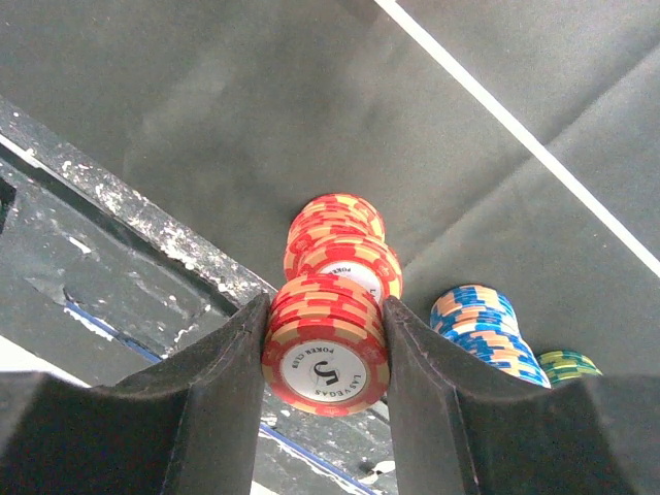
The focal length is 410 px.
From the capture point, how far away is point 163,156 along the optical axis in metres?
0.182

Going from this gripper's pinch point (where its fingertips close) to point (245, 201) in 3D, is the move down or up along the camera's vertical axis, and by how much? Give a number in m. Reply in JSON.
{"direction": "up", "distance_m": 0.043}

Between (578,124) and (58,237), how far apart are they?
255 mm

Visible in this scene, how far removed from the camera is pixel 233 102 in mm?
167

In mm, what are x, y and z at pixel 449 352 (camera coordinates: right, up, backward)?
(27, -23, -92)

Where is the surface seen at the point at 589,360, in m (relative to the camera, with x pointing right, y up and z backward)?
(0.135, -0.057, -0.209)

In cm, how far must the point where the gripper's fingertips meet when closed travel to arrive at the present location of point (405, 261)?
6.1

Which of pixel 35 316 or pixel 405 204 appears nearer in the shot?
pixel 405 204

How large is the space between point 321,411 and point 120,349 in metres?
0.177

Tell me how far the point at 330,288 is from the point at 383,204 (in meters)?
0.070

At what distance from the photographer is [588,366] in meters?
0.201

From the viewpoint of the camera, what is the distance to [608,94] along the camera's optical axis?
0.489 feet

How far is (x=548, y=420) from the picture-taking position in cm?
4.3

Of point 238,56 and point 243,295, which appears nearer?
point 238,56

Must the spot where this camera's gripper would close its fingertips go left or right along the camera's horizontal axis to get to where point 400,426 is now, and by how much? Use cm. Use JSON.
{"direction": "right", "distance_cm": 2.1}

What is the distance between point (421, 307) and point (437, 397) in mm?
136

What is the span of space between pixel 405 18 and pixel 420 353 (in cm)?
12.0

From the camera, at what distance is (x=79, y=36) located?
0.529 ft

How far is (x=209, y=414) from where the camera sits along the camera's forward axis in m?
0.076

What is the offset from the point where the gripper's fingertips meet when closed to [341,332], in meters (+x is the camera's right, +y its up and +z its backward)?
(0.005, -0.003, 0.035)

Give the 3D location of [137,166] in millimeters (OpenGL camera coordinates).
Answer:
(-89, 39, -186)

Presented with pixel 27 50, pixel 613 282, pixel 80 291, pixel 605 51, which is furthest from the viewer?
pixel 80 291

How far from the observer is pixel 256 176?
0.598 feet

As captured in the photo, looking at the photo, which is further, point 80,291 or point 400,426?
point 80,291

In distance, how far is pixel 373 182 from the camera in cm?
17.7

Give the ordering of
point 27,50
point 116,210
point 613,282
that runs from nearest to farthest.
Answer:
point 27,50 < point 613,282 < point 116,210

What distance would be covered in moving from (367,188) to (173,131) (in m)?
0.089
